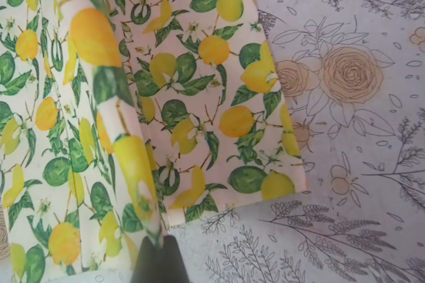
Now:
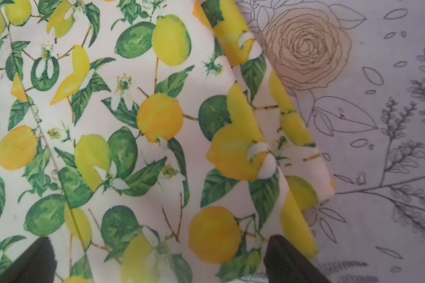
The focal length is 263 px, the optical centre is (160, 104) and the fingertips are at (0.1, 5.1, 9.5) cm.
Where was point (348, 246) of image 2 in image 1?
[368, 210]
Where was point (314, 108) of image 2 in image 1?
[354, 115]
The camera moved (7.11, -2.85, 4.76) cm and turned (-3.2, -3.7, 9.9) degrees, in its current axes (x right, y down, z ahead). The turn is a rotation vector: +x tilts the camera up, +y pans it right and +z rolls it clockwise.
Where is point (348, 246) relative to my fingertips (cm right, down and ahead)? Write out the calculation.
Same point in image 1: (368, 210)
Lens distortion: small
Corrected for the turn = (368, 210) rotated by (3.2, 3.7, -9.9) degrees = (408, 159)
Parallax in y = 159 − 246 = -87 px
Pixels from centre = 159 − 104 = 55 px
Depth = (focal length × move down − pixels from centre × move ahead) ÷ parallax = (263 × (-2.85) − 55 × 4.76) ÷ (-87) = (-749.55 − 261.8) ÷ (-87) = -1011.35 ÷ (-87) = 11.6 cm
Right of the camera ≈ 8.3 cm
Down from the camera ≈ 5.8 cm
Offset = (right, down, depth) − fingertips = (8.3, 5.8, 11.6) − (0.1, 5.1, 9.5) = (8.2, 0.7, 2.1) cm
Would the fingertips close on that exact spot? no
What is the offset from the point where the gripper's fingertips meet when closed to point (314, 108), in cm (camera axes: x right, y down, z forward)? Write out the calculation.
Same point in image 1: (354, 115)
Lens distortion: small
Corrected for the turn = (354, 115) rotated by (3.2, 3.7, -9.9) degrees = (380, 64)
Parallax in x = 380 − 314 = 66 px
Pixels from centre = 380 − 160 = 220 px
Depth = (focal length × move right − pixels from centre × move ahead) ÷ parallax = (263 × 7.11 − 220 × 4.76) ÷ 66 = (1869.93 − 1047.2) ÷ 66 = 822.73 ÷ 66 = 12.5 cm
Right of the camera = (x − centre x) × depth ÷ focal length = (314 − 160) × 12.5 ÷ 263 = 7.3 cm
Down from the camera = (y − centre y) × depth ÷ focal length = (108 − 104) × 12.5 ÷ 263 = 0.2 cm
Offset = (right, down, depth) − fingertips = (7.3, 0.2, 12.5) − (0.1, 5.1, 9.5) = (7.2, -4.9, 3.0) cm
Would the fingertips close on that exact spot? no
